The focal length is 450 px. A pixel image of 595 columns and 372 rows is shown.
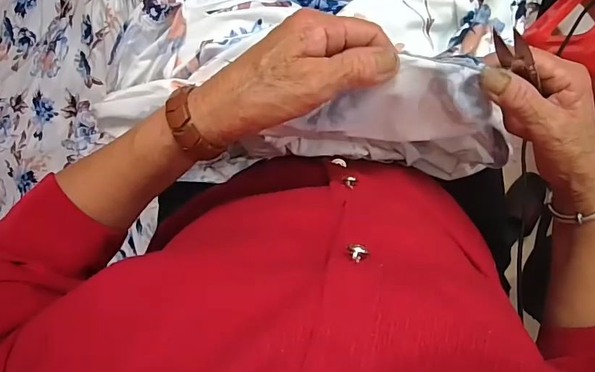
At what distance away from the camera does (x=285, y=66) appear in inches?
8.79

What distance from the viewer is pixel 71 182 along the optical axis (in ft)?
0.86

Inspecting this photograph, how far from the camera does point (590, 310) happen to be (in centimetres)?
28.0

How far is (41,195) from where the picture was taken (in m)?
0.26

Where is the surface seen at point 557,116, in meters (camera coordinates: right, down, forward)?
(0.152, -0.039, 0.228)

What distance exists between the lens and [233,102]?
22.7cm

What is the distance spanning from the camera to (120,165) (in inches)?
9.82

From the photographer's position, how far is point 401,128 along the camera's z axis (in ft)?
0.96

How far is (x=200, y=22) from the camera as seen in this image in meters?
0.33

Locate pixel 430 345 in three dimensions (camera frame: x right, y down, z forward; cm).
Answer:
(5.5, 6.9, 17.6)

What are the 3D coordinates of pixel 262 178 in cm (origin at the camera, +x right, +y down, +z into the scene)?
(-2.9, -0.6, 36.7)

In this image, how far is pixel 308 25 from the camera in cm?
22.7
